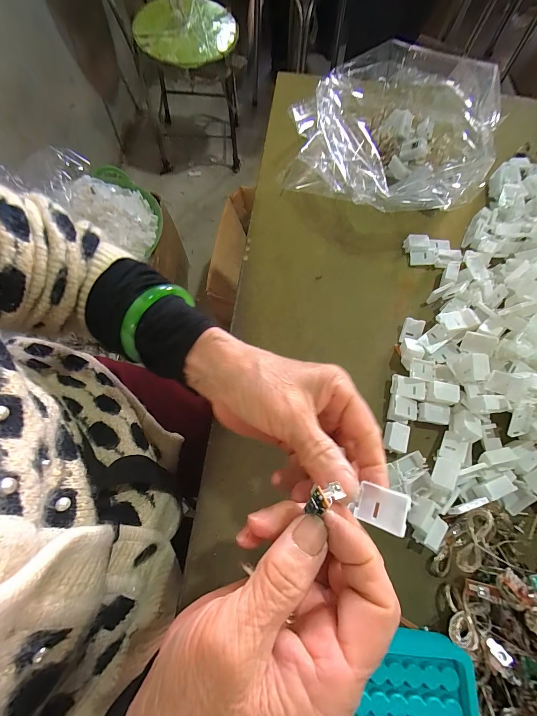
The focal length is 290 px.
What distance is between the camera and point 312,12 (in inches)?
47.70

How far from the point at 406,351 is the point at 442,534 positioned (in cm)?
15.6

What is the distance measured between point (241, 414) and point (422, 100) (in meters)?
0.471

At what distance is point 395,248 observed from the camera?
351mm

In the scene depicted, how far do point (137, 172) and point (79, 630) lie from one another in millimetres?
1578

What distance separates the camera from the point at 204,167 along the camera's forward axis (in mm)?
1347

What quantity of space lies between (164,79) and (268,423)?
186.3 cm

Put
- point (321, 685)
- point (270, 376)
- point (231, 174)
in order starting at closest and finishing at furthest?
point (321, 685) → point (270, 376) → point (231, 174)

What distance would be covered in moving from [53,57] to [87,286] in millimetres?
1292

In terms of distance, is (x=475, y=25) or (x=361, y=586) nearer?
(x=361, y=586)

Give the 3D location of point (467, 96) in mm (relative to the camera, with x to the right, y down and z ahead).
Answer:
(218, -287, 317)

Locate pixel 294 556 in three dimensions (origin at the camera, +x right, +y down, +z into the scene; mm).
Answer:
(11, 87, 126)

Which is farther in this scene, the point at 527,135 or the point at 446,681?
the point at 527,135

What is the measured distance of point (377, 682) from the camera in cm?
18.6

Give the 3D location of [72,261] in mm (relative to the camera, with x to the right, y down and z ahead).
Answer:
(-159, -79, 236)

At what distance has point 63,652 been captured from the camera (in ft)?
0.555

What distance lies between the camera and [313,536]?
5.21 inches

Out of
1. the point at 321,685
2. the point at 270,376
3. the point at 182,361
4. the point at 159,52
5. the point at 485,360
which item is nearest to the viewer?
the point at 321,685

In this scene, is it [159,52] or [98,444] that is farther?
[159,52]

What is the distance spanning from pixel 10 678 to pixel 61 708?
0.450ft

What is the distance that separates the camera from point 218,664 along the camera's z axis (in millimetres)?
104

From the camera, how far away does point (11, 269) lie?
200mm

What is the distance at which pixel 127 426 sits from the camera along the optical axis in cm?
29.3
